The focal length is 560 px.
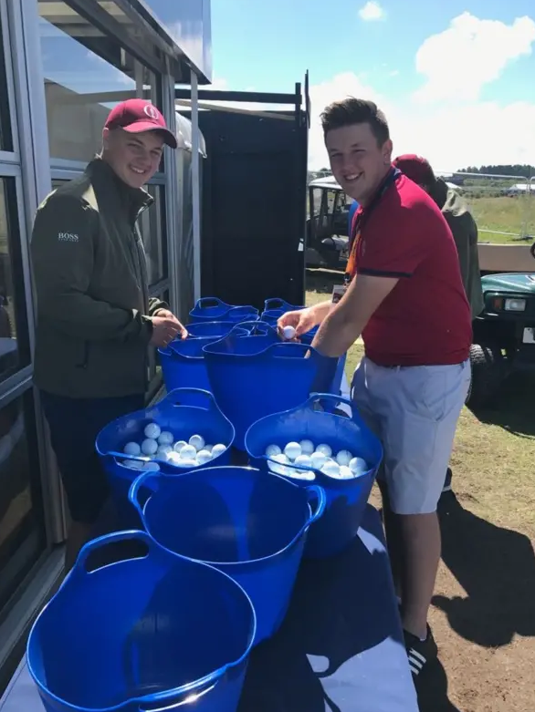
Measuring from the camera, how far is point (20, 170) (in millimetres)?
1974

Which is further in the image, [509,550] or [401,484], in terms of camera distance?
[509,550]

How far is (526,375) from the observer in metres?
5.99

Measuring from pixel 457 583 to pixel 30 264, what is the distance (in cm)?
241

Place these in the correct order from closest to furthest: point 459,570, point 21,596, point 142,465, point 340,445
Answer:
point 142,465 < point 340,445 < point 21,596 < point 459,570

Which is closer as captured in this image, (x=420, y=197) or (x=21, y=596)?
(x=420, y=197)

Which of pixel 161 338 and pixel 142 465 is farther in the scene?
pixel 161 338

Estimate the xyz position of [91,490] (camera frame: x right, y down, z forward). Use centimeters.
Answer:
(-60, 46, 191)

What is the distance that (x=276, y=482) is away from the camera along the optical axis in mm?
1231

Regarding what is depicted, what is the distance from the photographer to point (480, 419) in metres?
4.75

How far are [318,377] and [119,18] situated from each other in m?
2.32

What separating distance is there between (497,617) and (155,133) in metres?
2.47

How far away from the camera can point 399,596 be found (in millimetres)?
2093

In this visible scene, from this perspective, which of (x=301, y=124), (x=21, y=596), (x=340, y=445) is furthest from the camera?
(x=301, y=124)

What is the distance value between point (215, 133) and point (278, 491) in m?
4.77

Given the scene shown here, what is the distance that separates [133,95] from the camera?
3562 mm

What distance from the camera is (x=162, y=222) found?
4.22 m

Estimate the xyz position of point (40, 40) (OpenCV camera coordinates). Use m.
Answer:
(-0.86, -1.20, 2.11)

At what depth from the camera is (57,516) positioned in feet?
7.73

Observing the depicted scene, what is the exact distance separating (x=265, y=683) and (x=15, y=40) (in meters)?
2.04

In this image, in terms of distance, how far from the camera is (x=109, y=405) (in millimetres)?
1882

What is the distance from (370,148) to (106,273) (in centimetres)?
89

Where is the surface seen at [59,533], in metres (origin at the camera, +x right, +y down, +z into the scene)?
(-0.89, 0.76, 2.38)
